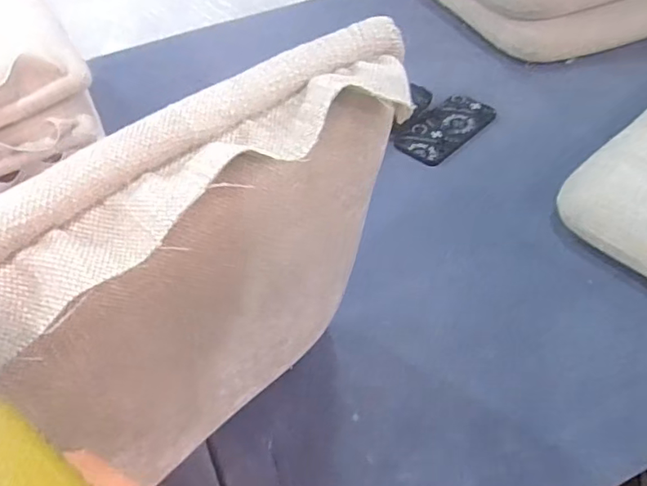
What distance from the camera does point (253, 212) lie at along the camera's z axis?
28.1 centimetres

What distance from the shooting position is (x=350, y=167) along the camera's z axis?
32.5cm

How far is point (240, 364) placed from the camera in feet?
1.384

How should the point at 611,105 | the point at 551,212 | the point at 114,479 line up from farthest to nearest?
1. the point at 611,105
2. the point at 551,212
3. the point at 114,479

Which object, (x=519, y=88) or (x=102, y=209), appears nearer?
(x=102, y=209)

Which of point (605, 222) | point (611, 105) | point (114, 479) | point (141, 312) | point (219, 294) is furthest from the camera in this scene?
point (611, 105)

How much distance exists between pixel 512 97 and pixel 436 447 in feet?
2.013

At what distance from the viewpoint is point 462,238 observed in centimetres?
70.0

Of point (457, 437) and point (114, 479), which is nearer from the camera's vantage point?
point (114, 479)

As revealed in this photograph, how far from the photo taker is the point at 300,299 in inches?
16.57

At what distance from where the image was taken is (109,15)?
1.596 metres

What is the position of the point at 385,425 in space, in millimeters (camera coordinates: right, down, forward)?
(60, 177, 549)

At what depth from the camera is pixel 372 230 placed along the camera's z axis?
71.6cm

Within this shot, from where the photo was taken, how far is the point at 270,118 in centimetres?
27.9

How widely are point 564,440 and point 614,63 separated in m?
0.737

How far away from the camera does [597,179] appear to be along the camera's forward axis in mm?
698

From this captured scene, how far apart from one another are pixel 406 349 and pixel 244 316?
0.286 metres

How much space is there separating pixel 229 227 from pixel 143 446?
0.185m

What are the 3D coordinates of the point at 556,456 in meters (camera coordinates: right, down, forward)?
(0.216, 0.198, 0.524)

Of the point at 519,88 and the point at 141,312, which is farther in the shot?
the point at 519,88

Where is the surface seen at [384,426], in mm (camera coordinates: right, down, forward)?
(59, 178, 548)

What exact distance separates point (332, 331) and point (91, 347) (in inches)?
15.55

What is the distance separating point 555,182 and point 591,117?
0.615 feet
